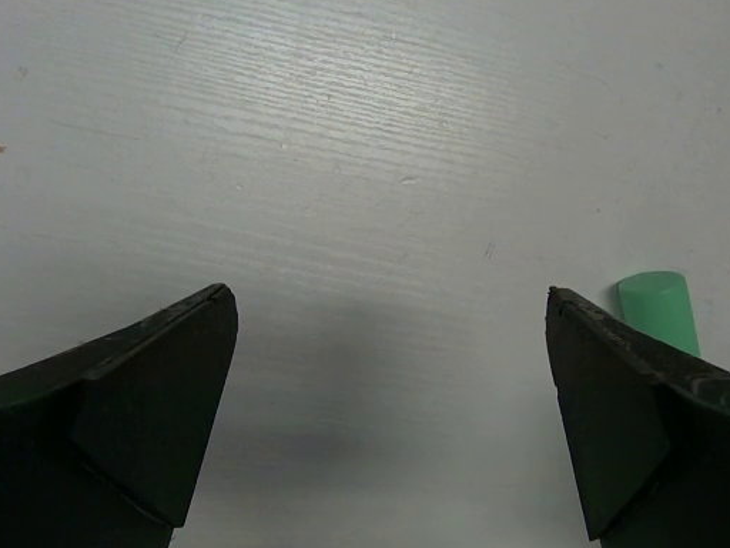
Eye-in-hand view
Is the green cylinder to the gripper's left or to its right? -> right
